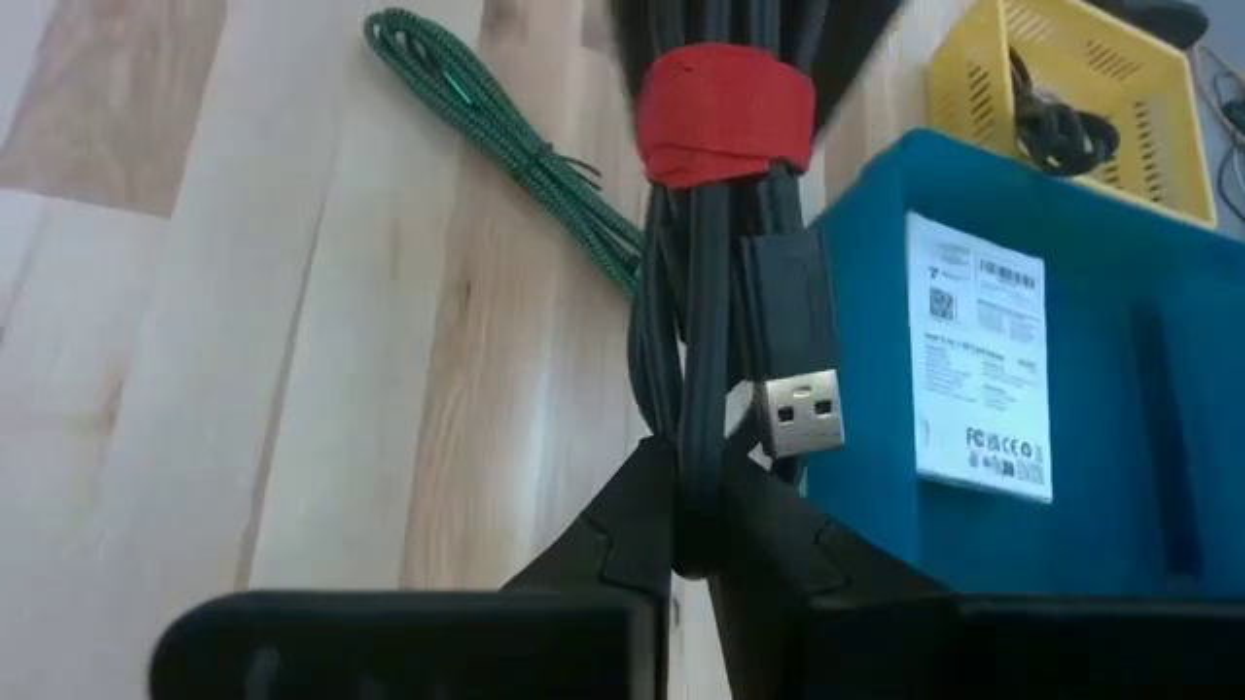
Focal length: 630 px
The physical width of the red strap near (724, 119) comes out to 2.7 centimetres.
